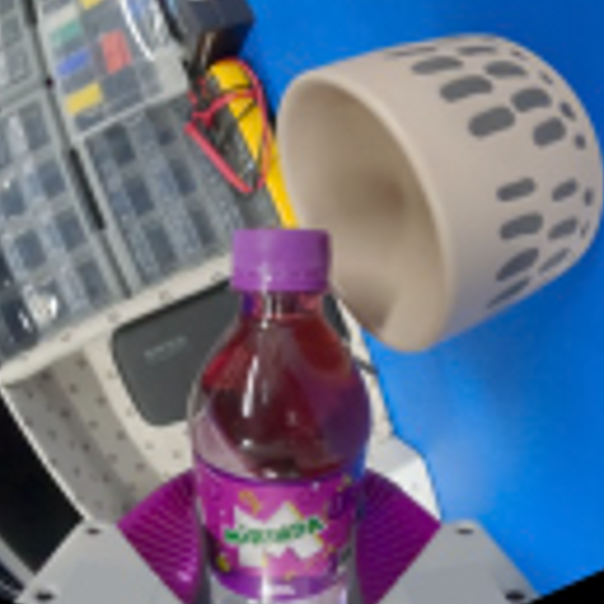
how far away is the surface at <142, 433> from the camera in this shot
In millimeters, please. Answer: Around 423 millimeters.
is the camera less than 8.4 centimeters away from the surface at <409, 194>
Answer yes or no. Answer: No.
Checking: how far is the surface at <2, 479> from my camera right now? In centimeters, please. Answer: Around 33.9 centimeters.
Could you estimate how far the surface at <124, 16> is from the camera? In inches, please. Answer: Around 12.2 inches.
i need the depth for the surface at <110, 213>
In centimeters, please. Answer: Around 39.7 centimeters.
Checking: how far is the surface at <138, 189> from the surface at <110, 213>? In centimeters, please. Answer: Around 4.0 centimeters.
